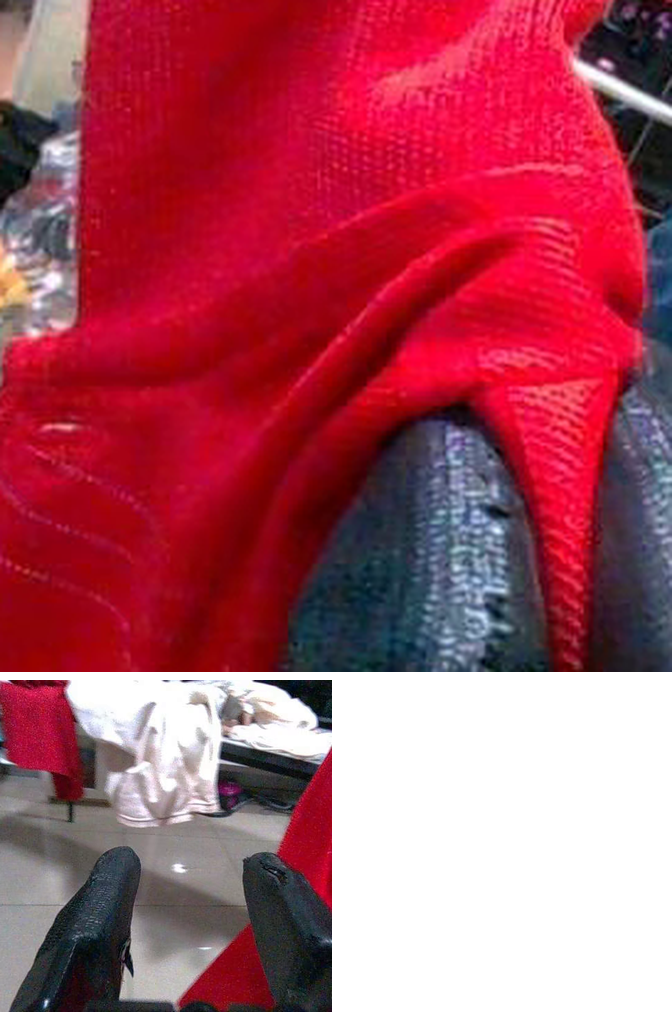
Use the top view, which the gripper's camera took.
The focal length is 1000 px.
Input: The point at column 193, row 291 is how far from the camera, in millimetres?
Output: Somewhere near 116 millimetres.
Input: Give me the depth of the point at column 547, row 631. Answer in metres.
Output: About 0.060 metres from the camera.
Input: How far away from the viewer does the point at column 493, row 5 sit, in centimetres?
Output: About 9.4 centimetres.
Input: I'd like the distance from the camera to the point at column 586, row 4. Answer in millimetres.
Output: It's roughly 93 millimetres from the lens.
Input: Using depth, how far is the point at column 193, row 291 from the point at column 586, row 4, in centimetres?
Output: About 5.4 centimetres apart.
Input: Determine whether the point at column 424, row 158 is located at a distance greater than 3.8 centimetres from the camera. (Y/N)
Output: Y.
